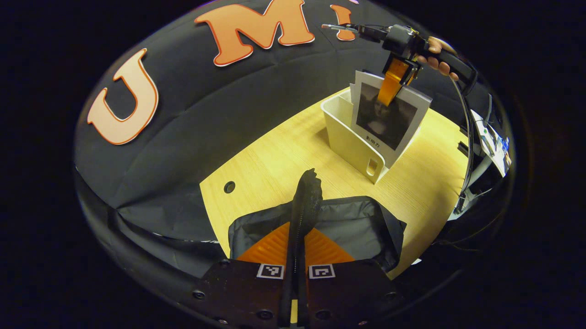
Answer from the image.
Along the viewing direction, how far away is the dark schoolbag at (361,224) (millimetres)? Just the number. 313
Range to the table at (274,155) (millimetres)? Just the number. 567
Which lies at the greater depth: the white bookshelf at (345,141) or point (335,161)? point (335,161)
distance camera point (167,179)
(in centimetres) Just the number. 45.6
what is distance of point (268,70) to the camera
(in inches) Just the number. 15.2
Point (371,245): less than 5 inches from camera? No
